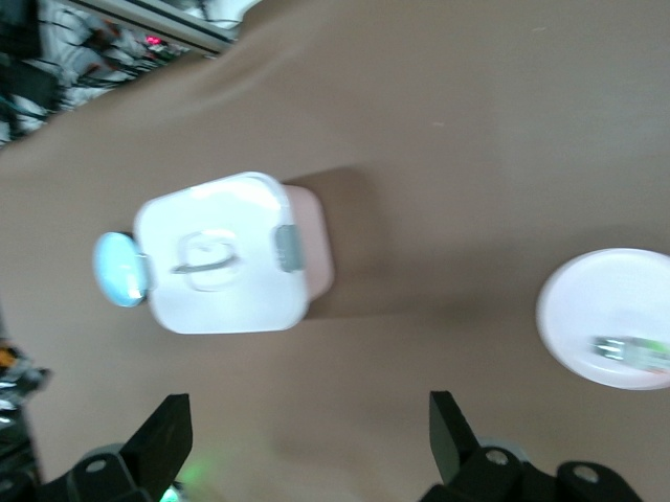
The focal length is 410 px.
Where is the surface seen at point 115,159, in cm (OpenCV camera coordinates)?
(-52.5, -22.1, 95.2)

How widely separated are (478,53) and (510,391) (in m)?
0.491

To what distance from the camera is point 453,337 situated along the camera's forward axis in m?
0.636

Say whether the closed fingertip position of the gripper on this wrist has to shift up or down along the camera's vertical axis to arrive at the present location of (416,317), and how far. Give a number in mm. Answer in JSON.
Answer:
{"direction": "down", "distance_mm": 46}

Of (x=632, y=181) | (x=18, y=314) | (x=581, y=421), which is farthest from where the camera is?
(x=18, y=314)

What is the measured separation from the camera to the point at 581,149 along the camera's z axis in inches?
20.31

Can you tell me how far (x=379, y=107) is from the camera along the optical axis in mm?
633

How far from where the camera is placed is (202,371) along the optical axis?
928 millimetres

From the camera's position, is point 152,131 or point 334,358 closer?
point 334,358

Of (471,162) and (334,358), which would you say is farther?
(334,358)

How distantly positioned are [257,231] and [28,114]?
0.916m

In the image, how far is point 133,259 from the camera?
92.7 cm

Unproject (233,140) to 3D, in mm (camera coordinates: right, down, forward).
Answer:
(-198, -215, 776)

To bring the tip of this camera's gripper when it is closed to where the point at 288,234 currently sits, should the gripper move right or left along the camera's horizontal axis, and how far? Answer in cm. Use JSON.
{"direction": "left", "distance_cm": 5.7}

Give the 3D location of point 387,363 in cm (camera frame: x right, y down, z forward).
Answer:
(8.7, 19.1, 69.8)

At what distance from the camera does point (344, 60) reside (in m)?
0.646

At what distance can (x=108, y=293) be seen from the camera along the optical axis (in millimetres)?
976

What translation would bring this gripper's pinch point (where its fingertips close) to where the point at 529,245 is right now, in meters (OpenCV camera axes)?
(0.278, -0.070, 0.399)

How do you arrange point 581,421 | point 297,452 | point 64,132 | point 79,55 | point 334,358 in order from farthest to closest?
1. point 64,132
2. point 79,55
3. point 297,452
4. point 334,358
5. point 581,421

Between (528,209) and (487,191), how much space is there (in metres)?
0.060

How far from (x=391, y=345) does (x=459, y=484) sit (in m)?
0.611

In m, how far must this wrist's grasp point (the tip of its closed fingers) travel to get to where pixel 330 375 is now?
0.619

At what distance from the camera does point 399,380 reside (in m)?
0.693

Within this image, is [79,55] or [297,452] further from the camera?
[79,55]

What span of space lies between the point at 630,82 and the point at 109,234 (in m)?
1.027

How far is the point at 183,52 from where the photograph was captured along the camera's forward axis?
0.801 m

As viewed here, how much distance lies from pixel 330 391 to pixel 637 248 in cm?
54.0
